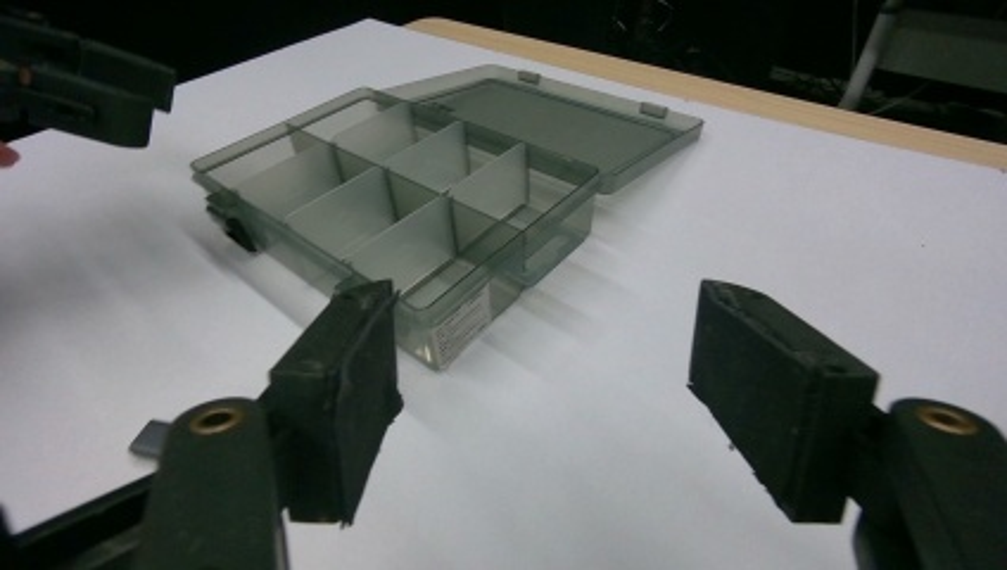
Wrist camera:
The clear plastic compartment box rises 0.042m from the table.
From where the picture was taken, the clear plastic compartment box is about 0.262m away.
